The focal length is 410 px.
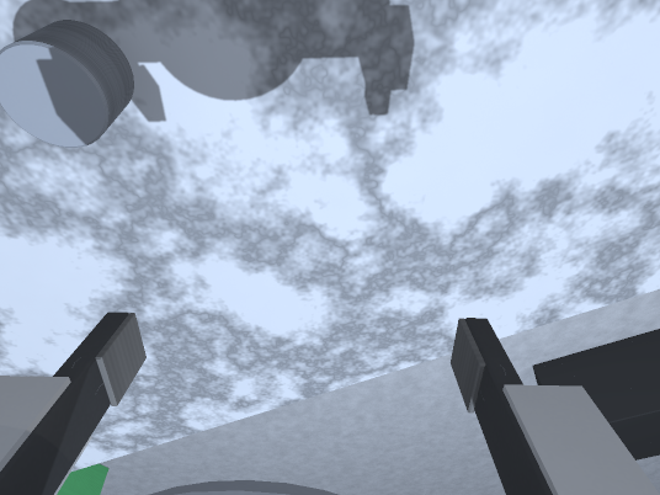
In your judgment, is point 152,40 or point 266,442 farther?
point 266,442

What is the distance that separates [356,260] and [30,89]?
0.572 feet

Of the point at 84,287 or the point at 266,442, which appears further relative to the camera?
the point at 266,442

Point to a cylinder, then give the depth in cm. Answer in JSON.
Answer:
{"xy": [63, 83], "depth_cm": 14.8}

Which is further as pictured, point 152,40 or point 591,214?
point 591,214

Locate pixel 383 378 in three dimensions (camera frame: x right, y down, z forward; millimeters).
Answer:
(262, 643, 1985)

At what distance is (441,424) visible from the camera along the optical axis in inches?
91.11

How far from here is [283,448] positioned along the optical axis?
7.897ft

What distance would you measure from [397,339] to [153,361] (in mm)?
184

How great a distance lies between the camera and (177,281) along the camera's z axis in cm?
25.7

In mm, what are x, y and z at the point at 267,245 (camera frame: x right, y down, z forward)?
(-37, -1, 243)

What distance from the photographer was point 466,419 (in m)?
2.292

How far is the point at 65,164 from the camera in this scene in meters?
0.204

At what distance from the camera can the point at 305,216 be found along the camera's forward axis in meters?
0.231

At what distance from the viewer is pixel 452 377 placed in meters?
2.010

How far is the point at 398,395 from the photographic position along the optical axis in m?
2.094

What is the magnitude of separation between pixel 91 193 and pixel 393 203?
0.159 metres

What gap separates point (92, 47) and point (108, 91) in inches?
0.68
